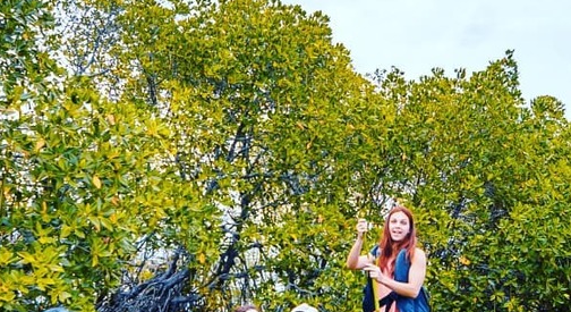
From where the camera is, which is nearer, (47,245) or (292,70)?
(47,245)

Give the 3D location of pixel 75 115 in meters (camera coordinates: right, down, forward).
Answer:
(-2.04, -0.40, 7.48)

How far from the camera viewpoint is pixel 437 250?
12815mm

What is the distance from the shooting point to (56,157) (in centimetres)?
710

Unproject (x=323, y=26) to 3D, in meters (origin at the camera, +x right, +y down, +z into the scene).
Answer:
(0.63, -2.13, 12.76)

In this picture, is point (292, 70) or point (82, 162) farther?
point (292, 70)

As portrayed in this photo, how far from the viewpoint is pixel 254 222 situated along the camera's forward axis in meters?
12.0

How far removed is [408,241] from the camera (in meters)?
4.90

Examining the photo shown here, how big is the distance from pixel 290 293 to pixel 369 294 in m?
6.01

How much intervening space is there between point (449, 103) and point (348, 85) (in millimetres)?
1782

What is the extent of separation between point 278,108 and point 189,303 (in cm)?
341

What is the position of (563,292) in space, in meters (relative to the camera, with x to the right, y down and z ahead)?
(5.04, 2.46, 13.80)

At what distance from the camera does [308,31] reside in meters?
12.4

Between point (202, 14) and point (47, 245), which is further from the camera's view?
point (202, 14)

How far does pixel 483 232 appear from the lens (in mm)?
13736

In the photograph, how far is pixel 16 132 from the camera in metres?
7.08

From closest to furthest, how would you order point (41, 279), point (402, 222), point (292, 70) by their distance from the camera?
point (402, 222)
point (41, 279)
point (292, 70)

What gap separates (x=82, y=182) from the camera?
7.22m

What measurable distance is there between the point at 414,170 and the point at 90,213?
716 cm

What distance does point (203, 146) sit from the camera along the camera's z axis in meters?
11.4

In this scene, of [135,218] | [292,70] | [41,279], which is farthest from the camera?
[292,70]

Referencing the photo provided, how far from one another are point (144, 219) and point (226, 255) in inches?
137

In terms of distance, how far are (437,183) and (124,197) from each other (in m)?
6.67
